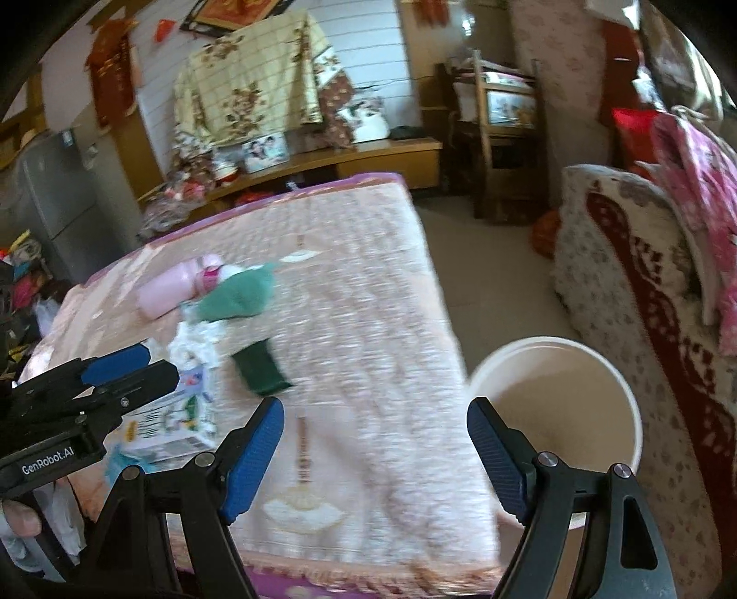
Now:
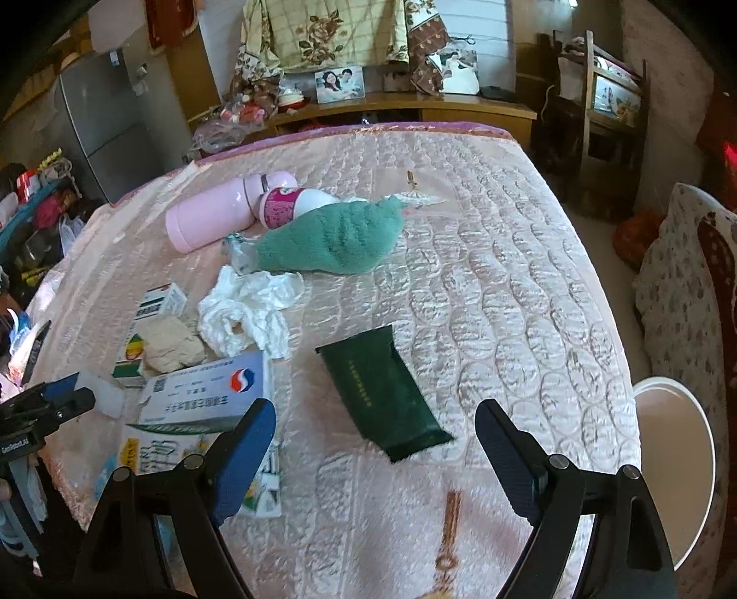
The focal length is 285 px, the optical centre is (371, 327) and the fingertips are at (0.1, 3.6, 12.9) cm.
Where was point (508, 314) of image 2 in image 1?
[346, 317]
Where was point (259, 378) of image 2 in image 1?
[202, 377]
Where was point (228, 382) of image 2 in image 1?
[186, 382]
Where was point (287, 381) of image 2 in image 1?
[220, 379]
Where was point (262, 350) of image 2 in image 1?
[204, 363]
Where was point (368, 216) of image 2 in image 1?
[254, 278]
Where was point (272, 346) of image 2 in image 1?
[210, 361]
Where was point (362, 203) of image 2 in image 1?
[251, 271]
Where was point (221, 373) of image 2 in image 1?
[183, 379]
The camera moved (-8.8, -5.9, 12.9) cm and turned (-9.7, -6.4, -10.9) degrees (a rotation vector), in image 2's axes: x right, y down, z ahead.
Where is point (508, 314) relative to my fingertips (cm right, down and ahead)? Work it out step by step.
Same point in image 1: (346, 317)
Lens distortion: too large to triangulate
Depth ≈ 19.7 cm
Right of the camera ≈ 10.3 cm
Down from the camera ≈ -1.0 cm
Offset = (right, down, depth) − fingertips = (10.3, -1.0, 19.7) − (0.1, 3.6, 12.9) = (10.2, -4.6, 6.8) cm
Between the fingers? no
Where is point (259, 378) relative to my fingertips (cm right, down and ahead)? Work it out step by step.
Same point in image 1: (202, 377)
Lens distortion: large, but it mostly cancels out here
With the camera's turn undone = (202, 377) rotated by (9.7, 6.4, 10.9) degrees = (242, 299)
Shift in y = 299 − 378 = -79 px
Pixels from centre = 299 − 327 = -28 px
Depth = (focal length × move down − pixels from centre × move ahead) / shift = (285 × (-5.9) − (-28) × 12.9) / (-79) = (-1681.5 − (-361.2)) / (-79) = -1320.3 / (-79) = 16.7 cm
Right of the camera ≈ -7.0 cm
Down from the camera ≈ 3.2 cm
Offset = (right, down, depth) − fingertips = (-7.0, 3.2, 16.7) − (0.1, 3.6, 12.9) = (-7.1, -0.4, 3.8) cm
Between the fingers? no
